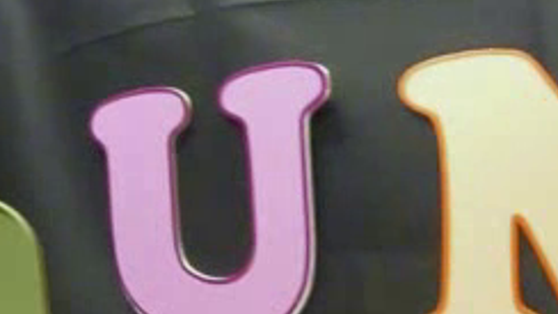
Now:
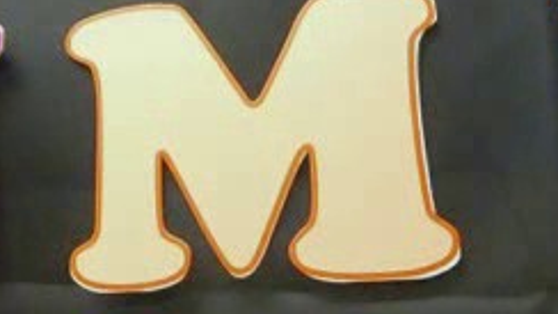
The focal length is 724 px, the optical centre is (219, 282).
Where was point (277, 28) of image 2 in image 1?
out of view
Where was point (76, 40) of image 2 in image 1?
[411, 86]
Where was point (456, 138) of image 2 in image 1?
out of view
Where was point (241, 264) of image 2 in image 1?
out of view
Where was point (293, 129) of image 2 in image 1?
out of view
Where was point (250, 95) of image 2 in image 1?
out of view
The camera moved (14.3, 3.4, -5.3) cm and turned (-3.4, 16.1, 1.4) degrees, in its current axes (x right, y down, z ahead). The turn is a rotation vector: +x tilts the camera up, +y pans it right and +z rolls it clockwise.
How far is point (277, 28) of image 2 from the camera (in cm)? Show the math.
Same point in image 1: out of view, so can't triangulate
Estimated depth ≈ 66.2 cm
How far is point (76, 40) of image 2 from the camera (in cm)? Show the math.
Same point in image 1: (411, 86)
Lens distortion: too large to triangulate
Estimated depth ≈ 71.3 cm
